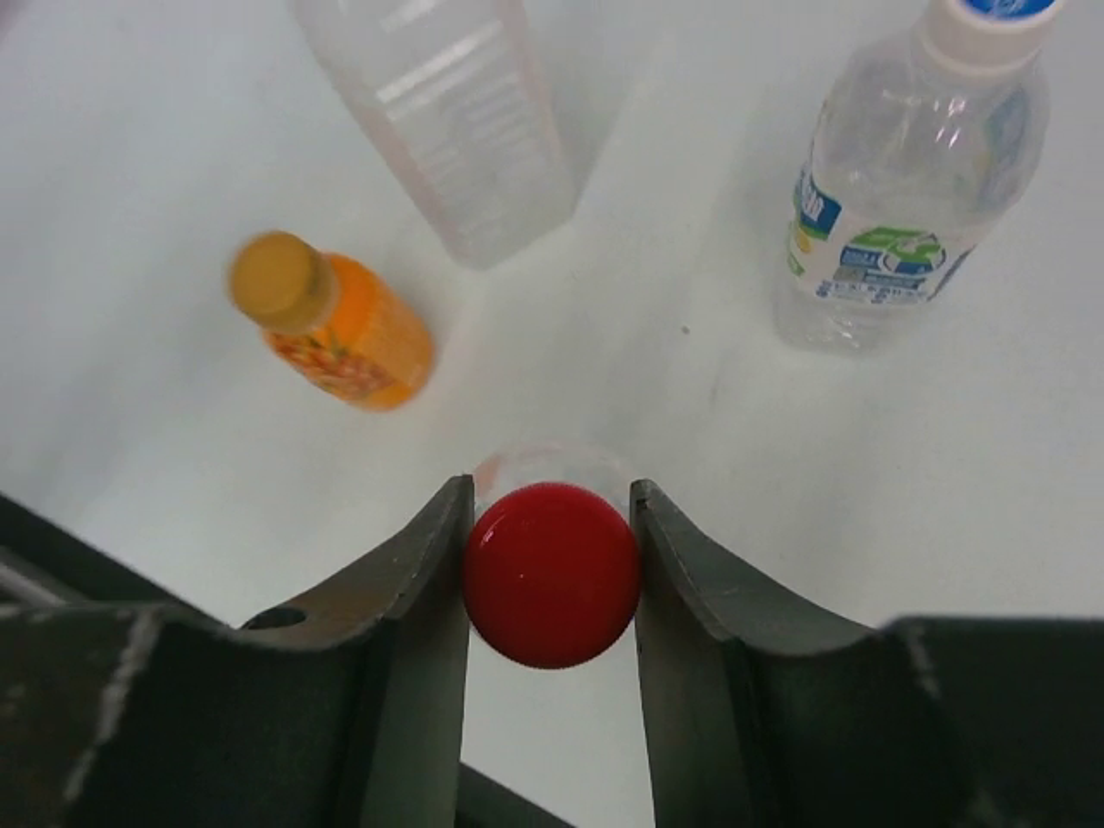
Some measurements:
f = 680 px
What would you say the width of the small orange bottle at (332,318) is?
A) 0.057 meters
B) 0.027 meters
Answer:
A) 0.057 meters
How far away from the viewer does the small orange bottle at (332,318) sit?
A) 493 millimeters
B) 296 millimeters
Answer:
B) 296 millimeters
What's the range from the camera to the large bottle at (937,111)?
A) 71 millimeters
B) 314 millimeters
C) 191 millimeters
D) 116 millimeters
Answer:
C) 191 millimeters
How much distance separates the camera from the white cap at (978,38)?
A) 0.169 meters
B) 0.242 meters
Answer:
A) 0.169 meters
